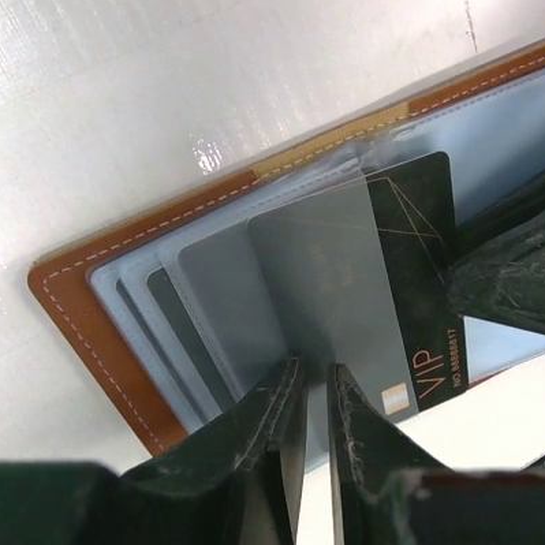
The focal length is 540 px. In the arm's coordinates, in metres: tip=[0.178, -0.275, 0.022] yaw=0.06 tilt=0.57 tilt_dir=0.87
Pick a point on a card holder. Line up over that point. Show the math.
Card holder: pixel (537, 85)
Where the gripper would land: (311, 364)
Error right in the image ≈ 0.068 m
Error up in the image ≈ 0.070 m
Image right, in the arm's axes = (cos(yaw), sin(yaw)) = (cos(0.06), sin(0.06)) = (0.998, 0.060)
Image up, in the arm's axes = (-sin(yaw), cos(yaw)) = (-0.060, 0.998)
Move = error right × image right + error up × image up = 0.068 × (0.998, 0.060) + 0.070 × (-0.060, 0.998) = (0.064, 0.074) m
Goal = tip + move = (0.178, -0.275) + (0.064, 0.074) = (0.242, -0.201) m
Distance to move = √(0.064² + 0.074²) = 0.098 m
Lined up already (within 0.02 m)? 0.098 ≥ 0.02, so no
